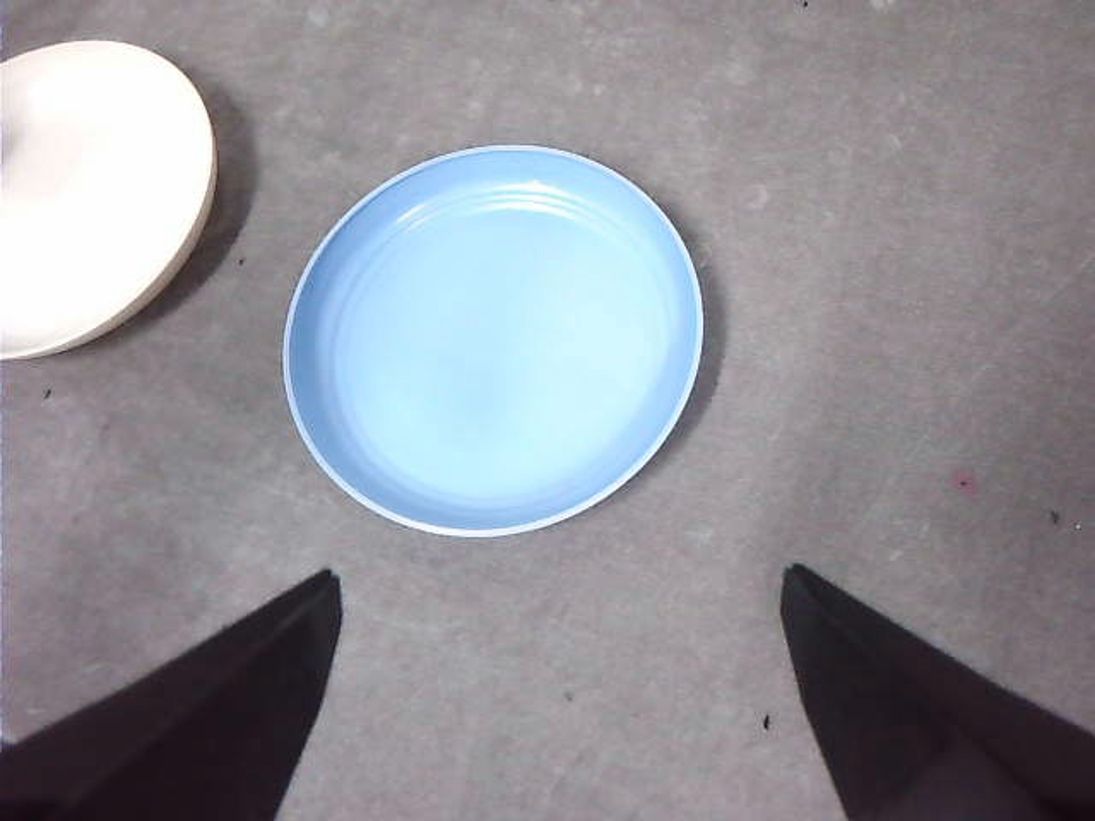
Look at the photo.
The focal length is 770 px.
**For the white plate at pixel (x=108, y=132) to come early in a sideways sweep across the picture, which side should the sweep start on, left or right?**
Left

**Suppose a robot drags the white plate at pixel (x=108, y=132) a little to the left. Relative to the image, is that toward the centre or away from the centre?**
Away from the centre

